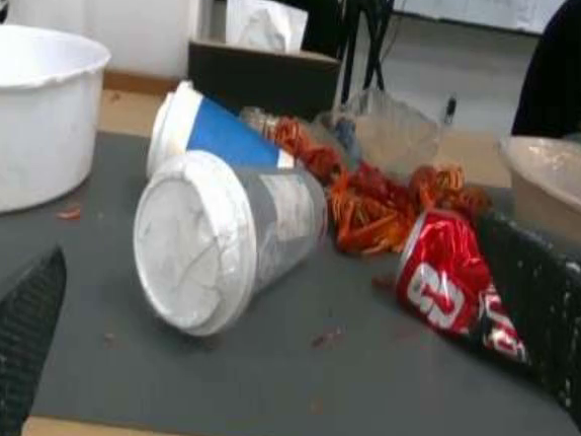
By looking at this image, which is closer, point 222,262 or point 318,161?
point 222,262

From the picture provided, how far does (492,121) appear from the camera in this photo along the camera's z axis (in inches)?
121.10

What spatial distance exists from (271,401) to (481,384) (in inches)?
5.65

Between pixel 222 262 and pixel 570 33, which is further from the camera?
pixel 570 33

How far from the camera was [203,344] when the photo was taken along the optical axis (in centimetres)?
31.6

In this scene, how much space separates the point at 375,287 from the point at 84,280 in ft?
0.749

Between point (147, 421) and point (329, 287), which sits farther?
point (329, 287)

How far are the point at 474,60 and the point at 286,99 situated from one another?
2.483 m

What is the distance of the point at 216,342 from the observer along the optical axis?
0.321 metres

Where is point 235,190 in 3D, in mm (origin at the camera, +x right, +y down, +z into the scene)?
(-33, -12, 293)

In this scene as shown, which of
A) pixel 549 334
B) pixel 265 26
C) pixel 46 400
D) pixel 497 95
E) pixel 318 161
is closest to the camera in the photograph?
pixel 549 334

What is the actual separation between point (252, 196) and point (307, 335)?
86mm

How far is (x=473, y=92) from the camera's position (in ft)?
9.882

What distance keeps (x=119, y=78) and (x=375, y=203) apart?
1.591 ft

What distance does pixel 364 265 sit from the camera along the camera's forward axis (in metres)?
0.444

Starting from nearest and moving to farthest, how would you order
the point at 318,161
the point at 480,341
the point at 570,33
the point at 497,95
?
the point at 480,341, the point at 318,161, the point at 570,33, the point at 497,95

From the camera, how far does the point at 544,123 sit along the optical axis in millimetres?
1907

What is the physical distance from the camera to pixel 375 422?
0.292m

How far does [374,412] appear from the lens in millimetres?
298

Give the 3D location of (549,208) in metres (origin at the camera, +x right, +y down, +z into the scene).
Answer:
(0.229, -0.007, 0.474)

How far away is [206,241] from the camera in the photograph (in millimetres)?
288

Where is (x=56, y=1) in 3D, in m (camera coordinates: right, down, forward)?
(-0.389, -0.270, 0.768)

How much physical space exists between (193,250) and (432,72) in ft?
9.397
